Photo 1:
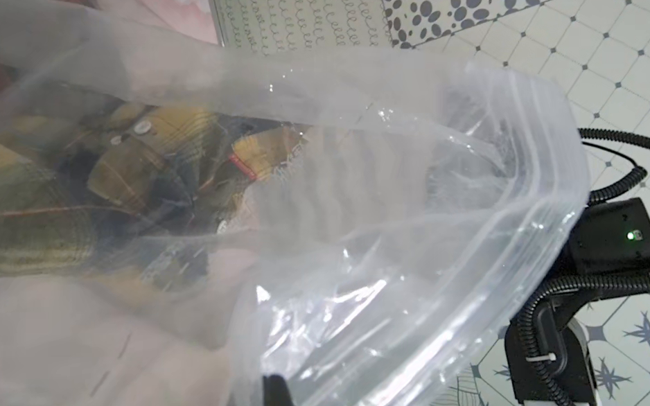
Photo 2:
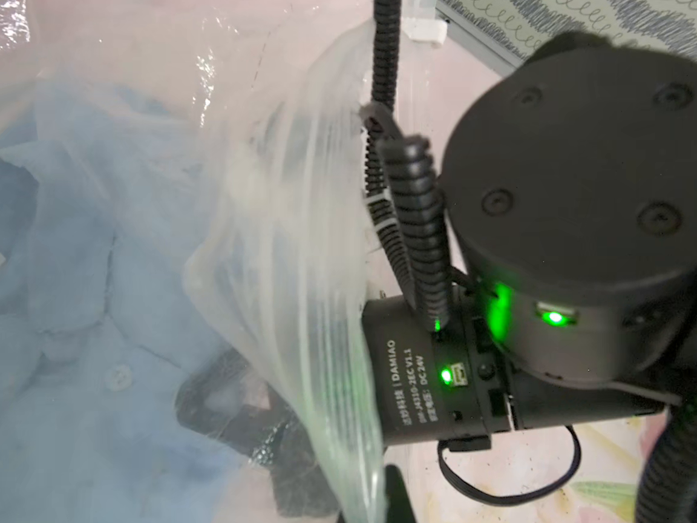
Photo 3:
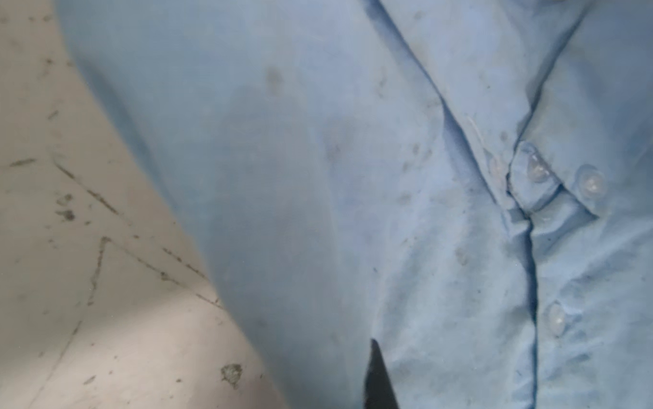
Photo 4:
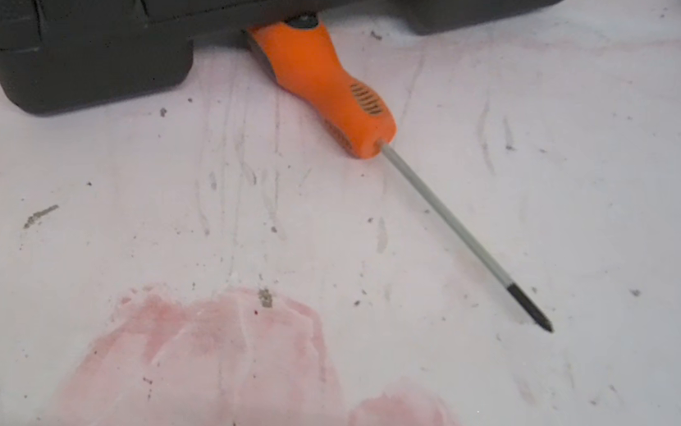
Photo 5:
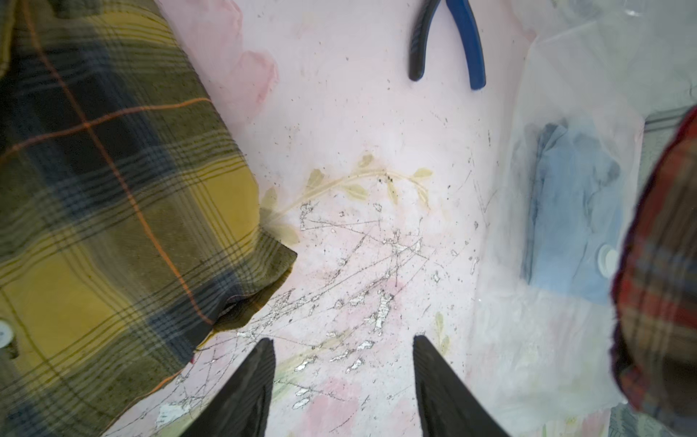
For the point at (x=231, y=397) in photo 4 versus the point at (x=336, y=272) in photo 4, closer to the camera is the point at (x=231, y=397) in photo 4.
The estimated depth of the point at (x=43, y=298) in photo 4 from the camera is 6 inches.
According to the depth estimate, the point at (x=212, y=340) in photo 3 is 5 inches from the camera.
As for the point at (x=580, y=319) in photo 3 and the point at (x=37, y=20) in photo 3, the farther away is the point at (x=580, y=319) in photo 3.
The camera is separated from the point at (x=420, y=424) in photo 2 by 5 inches.
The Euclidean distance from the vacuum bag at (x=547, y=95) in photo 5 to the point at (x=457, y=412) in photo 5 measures 19 inches.
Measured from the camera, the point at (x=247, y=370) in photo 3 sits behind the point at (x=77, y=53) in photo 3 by 2 inches.
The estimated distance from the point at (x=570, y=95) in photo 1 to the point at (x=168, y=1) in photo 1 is 22 inches.
